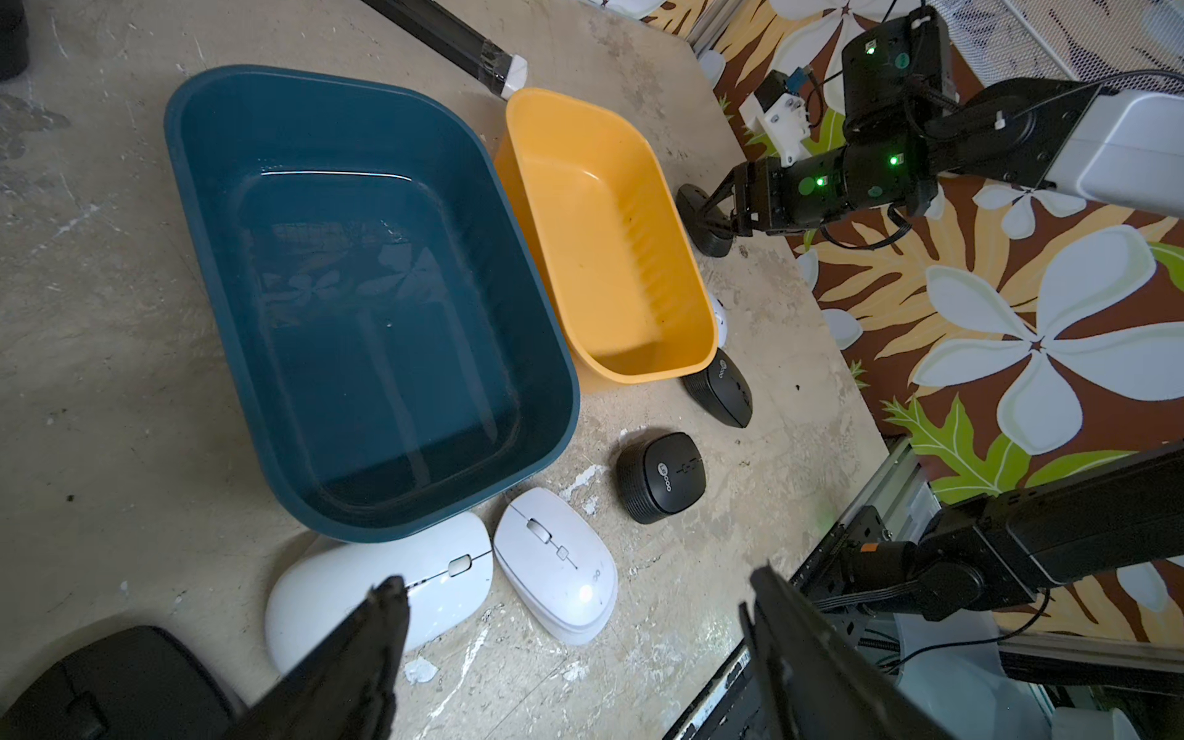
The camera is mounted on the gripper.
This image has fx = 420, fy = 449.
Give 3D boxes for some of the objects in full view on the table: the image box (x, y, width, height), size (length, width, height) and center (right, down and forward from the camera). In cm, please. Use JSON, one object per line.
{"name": "blue plastic bin", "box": [165, 66, 414, 475], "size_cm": [24.3, 16.2, 6.6], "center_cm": [-12.0, -3.9, 25.1]}
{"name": "black round object", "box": [617, 432, 89, 92], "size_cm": [8.1, 5.4, 3.1], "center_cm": [5.7, 8.1, 34.5]}

